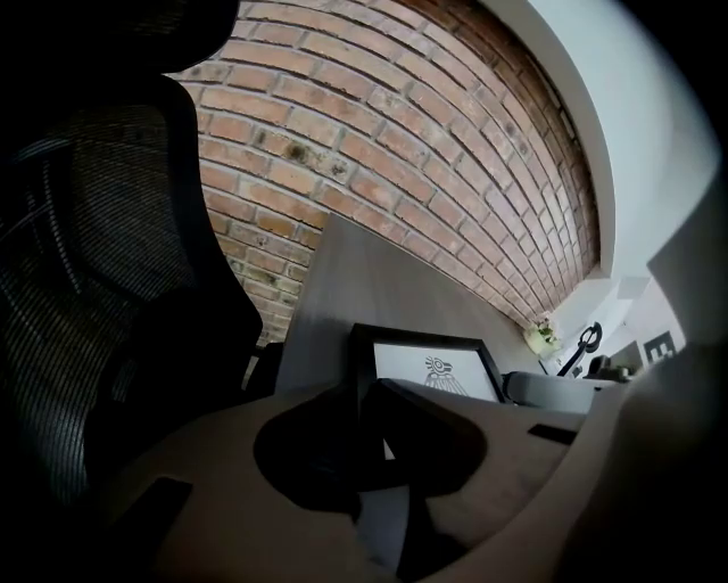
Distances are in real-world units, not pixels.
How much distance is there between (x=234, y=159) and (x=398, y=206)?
0.397 metres

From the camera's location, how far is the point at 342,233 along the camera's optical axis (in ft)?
1.020

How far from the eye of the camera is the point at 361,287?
210mm

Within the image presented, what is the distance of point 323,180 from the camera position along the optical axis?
33.3cm

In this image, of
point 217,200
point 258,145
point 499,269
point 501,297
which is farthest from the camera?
point 501,297

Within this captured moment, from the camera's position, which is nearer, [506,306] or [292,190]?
[292,190]

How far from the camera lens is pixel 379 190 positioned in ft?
1.175

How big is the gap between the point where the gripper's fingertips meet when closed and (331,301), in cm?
8.2

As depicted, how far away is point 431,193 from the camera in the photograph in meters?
0.367

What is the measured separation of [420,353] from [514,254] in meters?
0.640

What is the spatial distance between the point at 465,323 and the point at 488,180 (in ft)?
1.236

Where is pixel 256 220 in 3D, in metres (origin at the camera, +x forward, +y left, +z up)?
(0.365, 0.269, 0.177)

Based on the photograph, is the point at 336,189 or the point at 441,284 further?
the point at 441,284

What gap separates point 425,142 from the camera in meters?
0.294

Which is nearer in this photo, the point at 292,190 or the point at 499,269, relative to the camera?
the point at 292,190

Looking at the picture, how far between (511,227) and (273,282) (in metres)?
0.768

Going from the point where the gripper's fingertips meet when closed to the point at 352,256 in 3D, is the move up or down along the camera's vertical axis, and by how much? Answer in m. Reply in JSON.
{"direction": "up", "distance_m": 0.107}

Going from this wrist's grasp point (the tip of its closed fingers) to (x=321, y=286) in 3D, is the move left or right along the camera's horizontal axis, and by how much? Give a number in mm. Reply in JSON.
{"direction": "left", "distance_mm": 53}

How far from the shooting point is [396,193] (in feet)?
1.194

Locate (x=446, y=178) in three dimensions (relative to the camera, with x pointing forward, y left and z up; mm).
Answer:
(345, -194, 273)

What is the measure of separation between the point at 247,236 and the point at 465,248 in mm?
620

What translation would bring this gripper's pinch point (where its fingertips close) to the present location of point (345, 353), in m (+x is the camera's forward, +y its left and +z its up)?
(0.026, 0.025, 0.002)

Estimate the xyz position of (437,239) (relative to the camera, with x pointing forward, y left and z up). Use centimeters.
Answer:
(44.8, -20.1, 14.6)

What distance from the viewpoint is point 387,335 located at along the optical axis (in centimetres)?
13.4

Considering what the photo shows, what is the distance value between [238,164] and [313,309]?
40.4 cm

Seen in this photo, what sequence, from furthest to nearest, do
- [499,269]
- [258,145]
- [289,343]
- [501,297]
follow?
1. [501,297]
2. [499,269]
3. [258,145]
4. [289,343]

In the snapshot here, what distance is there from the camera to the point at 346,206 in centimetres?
37.5
